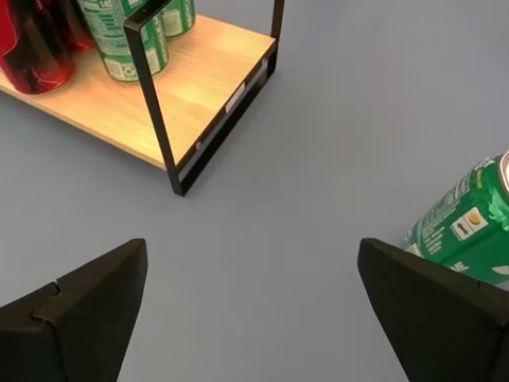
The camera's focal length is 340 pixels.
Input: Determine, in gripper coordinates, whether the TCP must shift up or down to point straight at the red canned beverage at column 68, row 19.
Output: It's up in the gripper's frame.
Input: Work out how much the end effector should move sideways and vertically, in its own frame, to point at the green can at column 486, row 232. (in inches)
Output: It's 5.5 inches right and 1.2 inches down.
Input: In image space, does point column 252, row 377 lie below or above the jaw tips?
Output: Point column 252, row 377 appears below the jaw tips in the photo.
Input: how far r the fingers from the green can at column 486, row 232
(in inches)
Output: Distance is 6.4 inches.
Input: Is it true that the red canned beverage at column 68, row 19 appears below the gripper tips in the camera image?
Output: No.
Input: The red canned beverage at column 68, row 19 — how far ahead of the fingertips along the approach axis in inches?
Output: 10.7 inches from the fingertips.
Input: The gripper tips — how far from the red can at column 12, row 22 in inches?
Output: My estimate: 11.5 inches.
